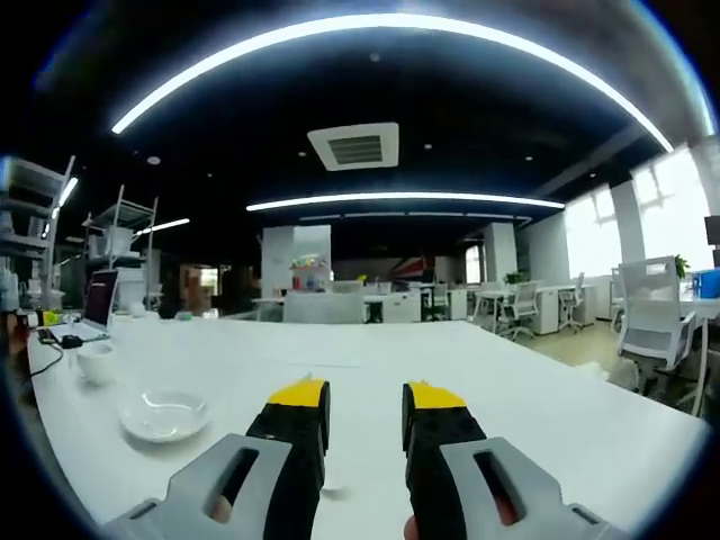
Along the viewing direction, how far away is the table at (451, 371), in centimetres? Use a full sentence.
In this image, the depth of the table at (451, 371) is roughly 45.2 cm.
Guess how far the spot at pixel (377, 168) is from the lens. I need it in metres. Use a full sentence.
The spot at pixel (377, 168) lies at roughly 3.145 m from the camera.
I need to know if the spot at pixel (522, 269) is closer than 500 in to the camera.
Yep.
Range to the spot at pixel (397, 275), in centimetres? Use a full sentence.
Looking through the camera, the spot at pixel (397, 275) is about 510.1 cm away.
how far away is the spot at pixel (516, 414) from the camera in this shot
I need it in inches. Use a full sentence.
In this image, the depth of the spot at pixel (516, 414) is roughly 9.4 in.
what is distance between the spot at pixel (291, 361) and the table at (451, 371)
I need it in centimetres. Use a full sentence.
The distance from the spot at pixel (291, 361) to the table at (451, 371) is 38.3 cm.
